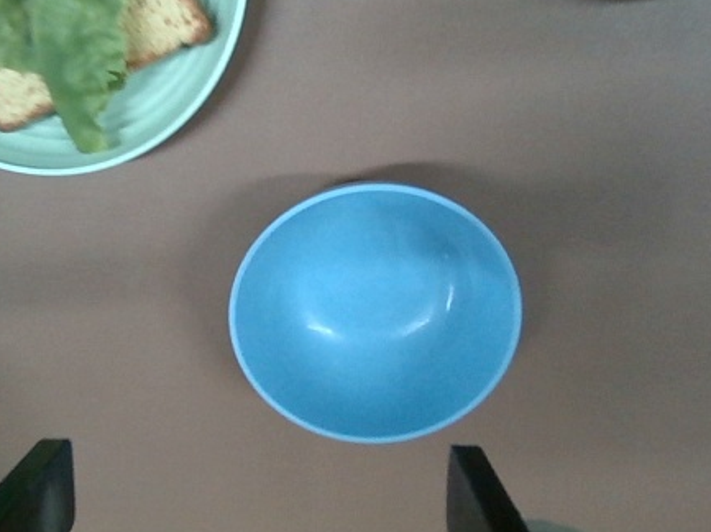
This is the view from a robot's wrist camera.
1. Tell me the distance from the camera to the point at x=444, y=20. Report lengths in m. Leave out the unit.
0.301
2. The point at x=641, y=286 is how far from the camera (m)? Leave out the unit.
0.357
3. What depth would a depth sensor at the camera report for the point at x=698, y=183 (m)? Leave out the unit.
0.335
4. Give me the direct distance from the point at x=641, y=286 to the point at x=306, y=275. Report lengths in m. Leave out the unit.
0.182
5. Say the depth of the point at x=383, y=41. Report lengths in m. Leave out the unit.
0.304
